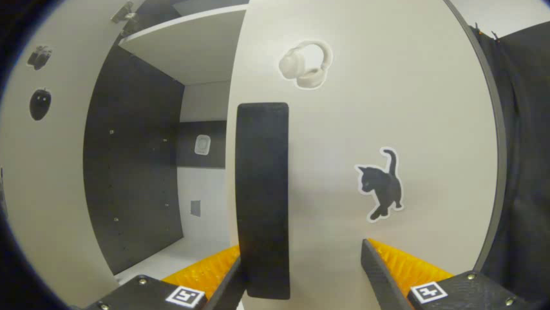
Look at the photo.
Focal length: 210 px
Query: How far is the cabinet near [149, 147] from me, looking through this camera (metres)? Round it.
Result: Roughly 0.36 metres
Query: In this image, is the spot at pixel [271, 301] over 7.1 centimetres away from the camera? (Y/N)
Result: Y
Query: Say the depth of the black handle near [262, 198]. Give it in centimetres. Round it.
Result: Roughly 11 centimetres
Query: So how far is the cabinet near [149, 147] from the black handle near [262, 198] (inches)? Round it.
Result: Roughly 14 inches
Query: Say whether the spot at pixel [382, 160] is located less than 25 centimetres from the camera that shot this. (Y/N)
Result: Y
